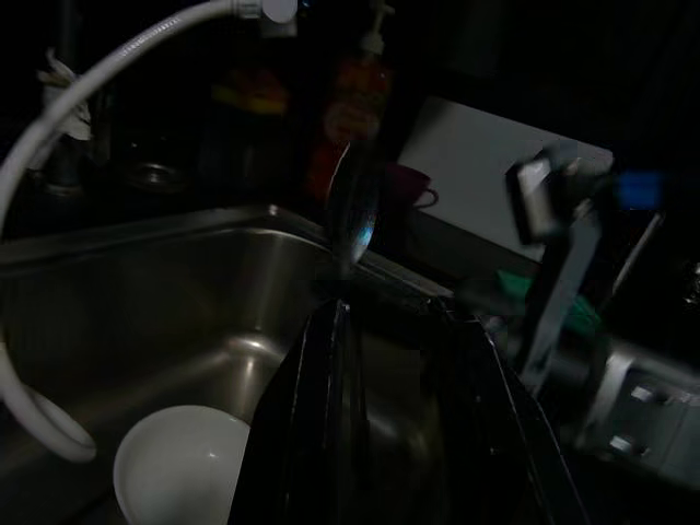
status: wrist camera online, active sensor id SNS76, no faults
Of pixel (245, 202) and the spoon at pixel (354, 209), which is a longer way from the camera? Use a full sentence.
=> Ranking pixel (245, 202) and the spoon at pixel (354, 209) by depth, the farther comes out as pixel (245, 202).
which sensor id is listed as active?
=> the active sensor id is SNS76.
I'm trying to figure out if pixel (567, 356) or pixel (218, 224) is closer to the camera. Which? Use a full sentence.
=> Of pixel (218, 224) and pixel (567, 356), the one nearer the lens is pixel (567, 356).
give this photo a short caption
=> gripper holding a spoon over a dim sink
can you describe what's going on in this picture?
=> a black gripper holds a shiny spoon upright over a metal sink in a very dark kitchen. a white bowl sits in the sink and a pale hose curves down on the left. behind the sink are an orange-red pump bottle, a dark reddish cup and a white board.
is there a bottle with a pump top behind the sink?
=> yes, there is
